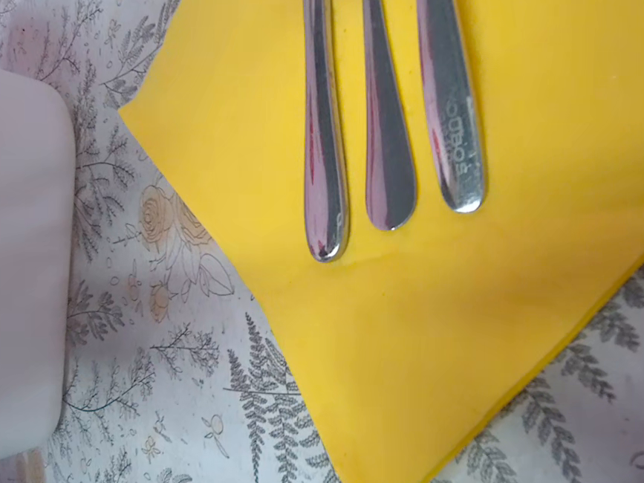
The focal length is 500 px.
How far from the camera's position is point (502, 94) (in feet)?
0.392

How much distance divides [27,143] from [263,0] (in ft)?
0.563

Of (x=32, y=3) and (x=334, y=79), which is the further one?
(x=32, y=3)

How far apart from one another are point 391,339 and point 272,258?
6.0 cm

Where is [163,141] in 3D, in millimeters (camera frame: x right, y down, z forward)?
(-67, -39, 222)

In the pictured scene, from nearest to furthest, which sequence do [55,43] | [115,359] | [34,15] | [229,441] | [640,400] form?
[640,400] < [229,441] < [115,359] < [55,43] < [34,15]

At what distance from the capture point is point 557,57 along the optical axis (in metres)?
0.111

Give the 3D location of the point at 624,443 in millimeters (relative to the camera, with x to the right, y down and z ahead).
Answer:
(65, 40, 101)

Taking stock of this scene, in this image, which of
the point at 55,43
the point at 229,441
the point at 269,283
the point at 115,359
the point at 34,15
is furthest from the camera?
the point at 34,15

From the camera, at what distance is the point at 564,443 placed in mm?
110

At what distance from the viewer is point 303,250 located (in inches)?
6.67

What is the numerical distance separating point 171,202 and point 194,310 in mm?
49

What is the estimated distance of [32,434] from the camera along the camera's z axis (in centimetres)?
32.3

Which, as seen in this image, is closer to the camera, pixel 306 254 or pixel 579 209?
pixel 579 209

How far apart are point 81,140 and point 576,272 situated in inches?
11.33

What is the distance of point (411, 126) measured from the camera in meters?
0.140

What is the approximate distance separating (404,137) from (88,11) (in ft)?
0.785

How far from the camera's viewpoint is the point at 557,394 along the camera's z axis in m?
0.111

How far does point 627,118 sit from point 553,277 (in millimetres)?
34

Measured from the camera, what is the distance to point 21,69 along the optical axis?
386 millimetres

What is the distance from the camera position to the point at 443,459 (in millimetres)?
116

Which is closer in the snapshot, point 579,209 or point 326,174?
point 579,209

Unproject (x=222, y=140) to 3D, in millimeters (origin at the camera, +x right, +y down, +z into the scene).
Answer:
(-38, -36, 201)
